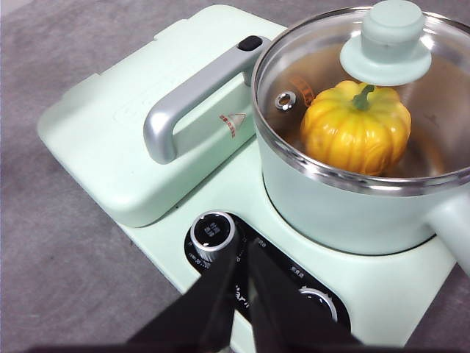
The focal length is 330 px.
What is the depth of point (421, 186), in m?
0.164
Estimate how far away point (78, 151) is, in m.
0.285
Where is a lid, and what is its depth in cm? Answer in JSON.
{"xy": [395, 23], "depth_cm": 17.0}
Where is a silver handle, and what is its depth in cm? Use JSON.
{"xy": [192, 99], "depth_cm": 24.9}
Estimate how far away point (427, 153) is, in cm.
24.9
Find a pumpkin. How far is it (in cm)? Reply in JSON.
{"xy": [356, 129], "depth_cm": 23.8}
